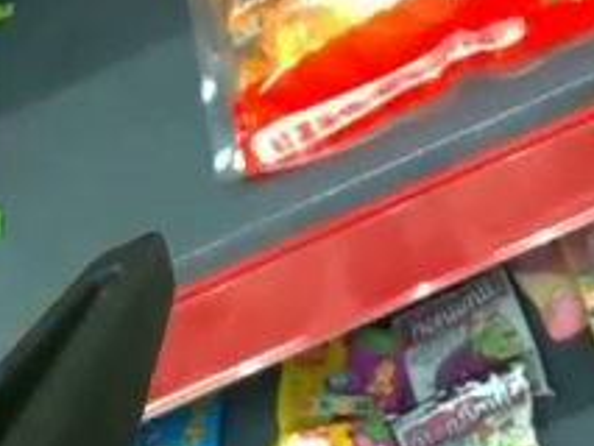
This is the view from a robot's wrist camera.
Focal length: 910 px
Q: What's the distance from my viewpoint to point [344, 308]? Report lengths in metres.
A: 0.335 metres
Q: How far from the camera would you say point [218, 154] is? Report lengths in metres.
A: 0.358 metres
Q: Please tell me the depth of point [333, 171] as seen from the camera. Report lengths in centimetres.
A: 33.7 centimetres
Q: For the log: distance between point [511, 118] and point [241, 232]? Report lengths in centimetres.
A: 10.3 centimetres
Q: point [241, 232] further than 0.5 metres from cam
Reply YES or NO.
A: NO
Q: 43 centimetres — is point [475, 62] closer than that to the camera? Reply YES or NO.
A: YES
